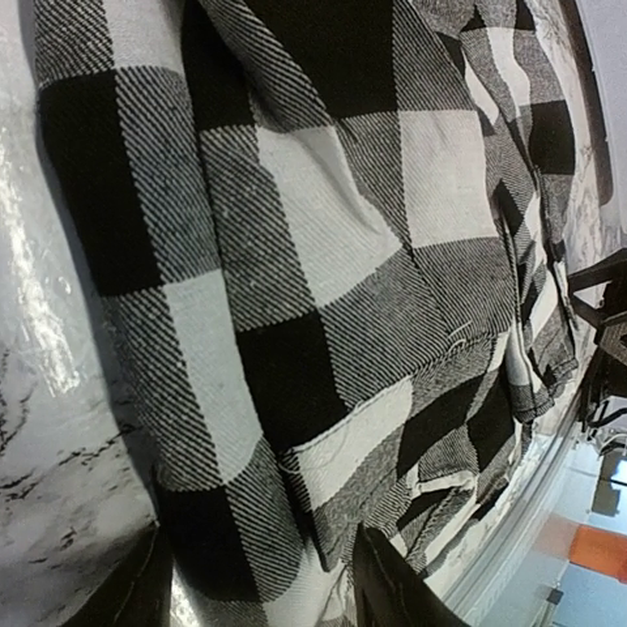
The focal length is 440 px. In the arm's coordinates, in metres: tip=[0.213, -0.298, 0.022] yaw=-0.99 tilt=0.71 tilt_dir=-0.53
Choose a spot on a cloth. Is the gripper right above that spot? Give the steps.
Cloth: pixel (318, 190)
Where the gripper would land: (262, 551)
Error right in the picture ≈ 0.010 m
Error up in the picture ≈ 0.079 m
Picture right, in the arm's axes = (cos(yaw), sin(yaw)) = (cos(-0.99), sin(-0.99)) = (0.549, -0.836)
Picture up, in the arm's axes = (-sin(yaw), cos(yaw)) = (0.836, 0.549)
Move = error right * picture right + error up * picture up = 0.010 * (0.549, -0.836) + 0.079 * (0.836, 0.549) = (0.072, 0.035) m
Target = tip + move = (0.213, -0.298) + (0.072, 0.035) = (0.285, -0.263) m
Distance to move = sqrt(0.072^2 + 0.035^2) = 0.080 m
Lined up (within 0.02 m)? 0.080 >= 0.02, so no
